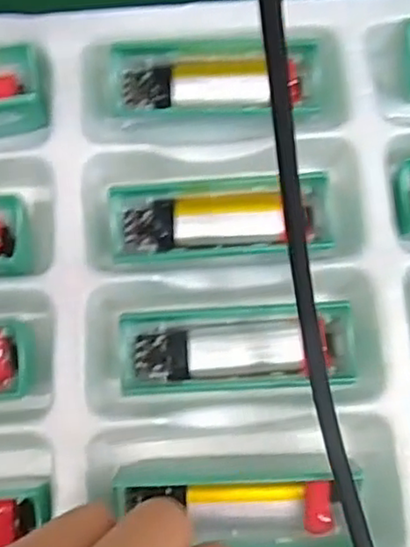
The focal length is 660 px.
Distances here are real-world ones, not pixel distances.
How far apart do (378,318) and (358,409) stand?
0.105 ft

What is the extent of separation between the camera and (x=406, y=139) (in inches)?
9.58

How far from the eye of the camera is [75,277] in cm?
23.4

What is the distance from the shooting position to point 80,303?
0.232 metres

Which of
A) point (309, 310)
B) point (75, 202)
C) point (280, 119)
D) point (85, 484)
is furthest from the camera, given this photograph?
point (75, 202)

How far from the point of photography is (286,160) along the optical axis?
180mm

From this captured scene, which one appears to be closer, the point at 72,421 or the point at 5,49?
the point at 72,421

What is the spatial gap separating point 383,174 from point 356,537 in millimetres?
124

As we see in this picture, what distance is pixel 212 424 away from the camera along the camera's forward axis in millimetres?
232

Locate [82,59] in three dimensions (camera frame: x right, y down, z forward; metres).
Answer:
(-0.047, -0.082, 0.251)

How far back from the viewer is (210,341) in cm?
23.2

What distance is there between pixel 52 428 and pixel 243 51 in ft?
0.509

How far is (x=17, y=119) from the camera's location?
25.1cm

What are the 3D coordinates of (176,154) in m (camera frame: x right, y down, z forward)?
(-0.011, -0.046, 0.255)

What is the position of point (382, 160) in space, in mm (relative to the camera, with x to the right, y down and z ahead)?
(65, -42, 241)

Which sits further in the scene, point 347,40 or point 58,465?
point 347,40

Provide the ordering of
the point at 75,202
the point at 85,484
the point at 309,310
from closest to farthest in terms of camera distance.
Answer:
the point at 309,310 < the point at 85,484 < the point at 75,202

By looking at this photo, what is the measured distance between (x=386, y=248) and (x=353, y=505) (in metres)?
0.089

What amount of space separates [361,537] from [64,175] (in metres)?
0.156

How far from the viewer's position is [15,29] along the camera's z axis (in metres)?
0.251

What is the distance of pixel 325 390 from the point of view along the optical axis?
201mm

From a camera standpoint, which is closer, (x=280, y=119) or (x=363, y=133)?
(x=280, y=119)

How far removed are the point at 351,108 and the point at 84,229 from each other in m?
0.109
